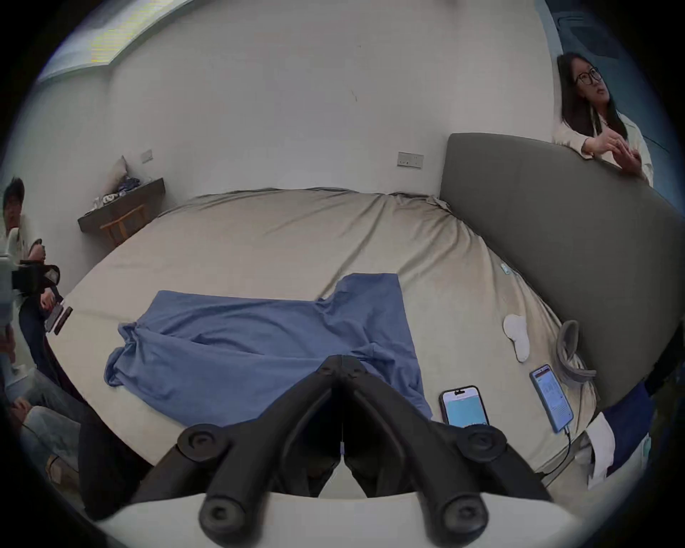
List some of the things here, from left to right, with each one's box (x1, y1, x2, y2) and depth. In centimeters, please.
1. dark blue cloth: [105, 274, 431, 426]; 29.6 cm
2. white wall socket: [397, 152, 424, 169]; 118.1 cm
3. black smartphone: [440, 385, 489, 427]; 25.3 cm

